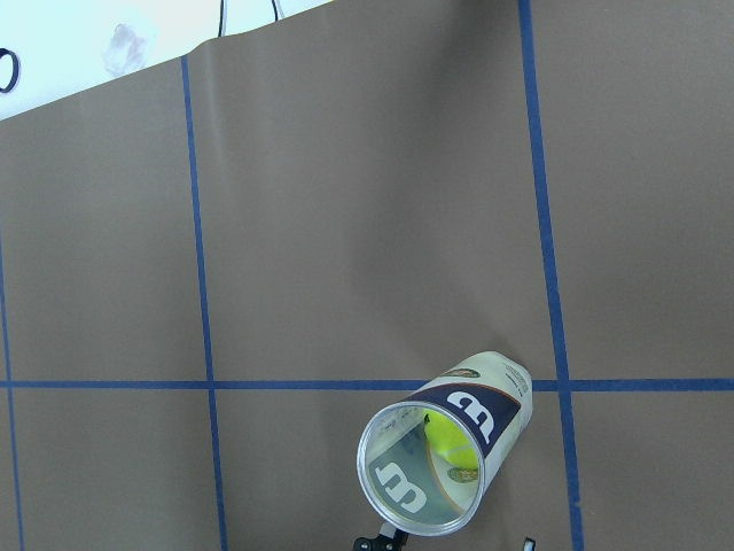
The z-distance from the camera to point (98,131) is 78.0 cm.
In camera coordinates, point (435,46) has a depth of 55.2 cm.
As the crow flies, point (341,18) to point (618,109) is 31.9 cm.
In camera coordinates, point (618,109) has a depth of 47.8 cm.
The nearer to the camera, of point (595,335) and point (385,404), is point (595,335).
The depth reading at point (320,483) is 61.0 cm.
